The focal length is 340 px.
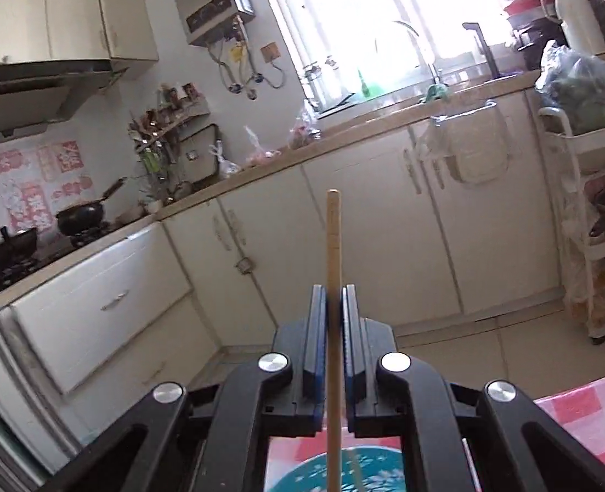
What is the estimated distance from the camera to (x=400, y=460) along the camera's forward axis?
198 millimetres

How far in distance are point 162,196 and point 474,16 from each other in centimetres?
190.3

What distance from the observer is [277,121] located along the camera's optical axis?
1603mm

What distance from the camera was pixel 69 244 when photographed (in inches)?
56.19

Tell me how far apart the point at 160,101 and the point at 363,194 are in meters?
1.42

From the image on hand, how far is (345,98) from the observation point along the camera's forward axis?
1507mm

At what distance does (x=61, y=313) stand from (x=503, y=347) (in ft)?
4.75

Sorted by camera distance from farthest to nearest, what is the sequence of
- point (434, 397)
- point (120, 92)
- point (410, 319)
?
point (120, 92)
point (410, 319)
point (434, 397)

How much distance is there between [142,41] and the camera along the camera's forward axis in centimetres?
158.7

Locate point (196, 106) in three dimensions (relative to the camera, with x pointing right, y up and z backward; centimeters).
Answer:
(-59.4, 74.1, -166.2)

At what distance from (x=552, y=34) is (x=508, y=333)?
3.716ft

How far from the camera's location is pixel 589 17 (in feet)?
1.87

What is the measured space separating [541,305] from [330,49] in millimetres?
1469

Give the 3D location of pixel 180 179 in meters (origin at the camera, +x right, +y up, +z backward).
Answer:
(-0.686, 0.353, -1.768)

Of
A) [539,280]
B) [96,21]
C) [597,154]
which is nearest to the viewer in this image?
[597,154]

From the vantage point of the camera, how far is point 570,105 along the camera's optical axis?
533 mm

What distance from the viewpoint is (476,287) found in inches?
40.25

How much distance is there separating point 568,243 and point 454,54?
102.4 cm

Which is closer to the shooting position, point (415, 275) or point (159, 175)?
point (415, 275)

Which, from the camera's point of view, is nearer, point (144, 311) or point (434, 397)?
point (434, 397)

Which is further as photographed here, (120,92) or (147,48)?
(120,92)

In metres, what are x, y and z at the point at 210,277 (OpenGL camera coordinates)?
(-0.396, -0.137, -1.422)

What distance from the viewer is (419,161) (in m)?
0.94
